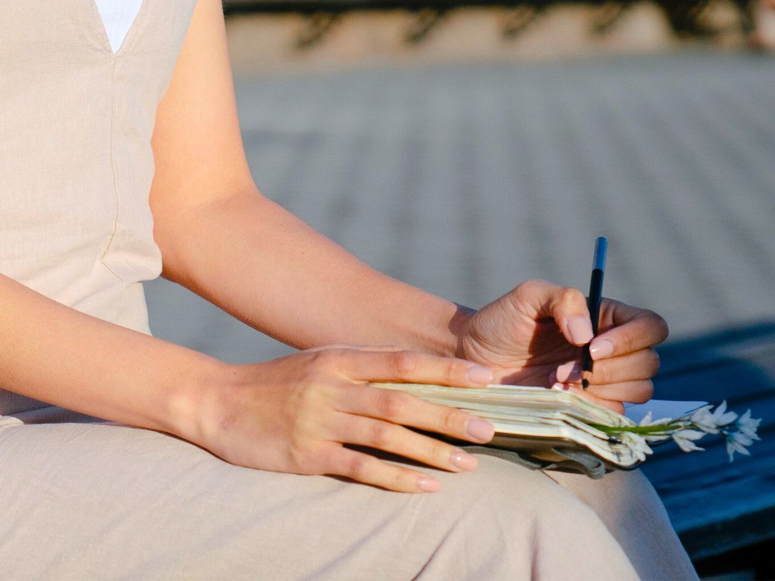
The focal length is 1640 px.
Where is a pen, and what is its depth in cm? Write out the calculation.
Pixel: (593, 301)
Edges: (584, 388), (601, 236)
Size in pixels = √((601 − 584)² + (388 − 236)²) = 153 px
True size ≈ 9.0 cm
Depth = focal length × true size / size in pixels = 1640 × 9.0 / 153 = 96.5 cm
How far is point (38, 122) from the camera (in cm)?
93.0
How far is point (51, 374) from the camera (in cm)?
89.1
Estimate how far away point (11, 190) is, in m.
0.92
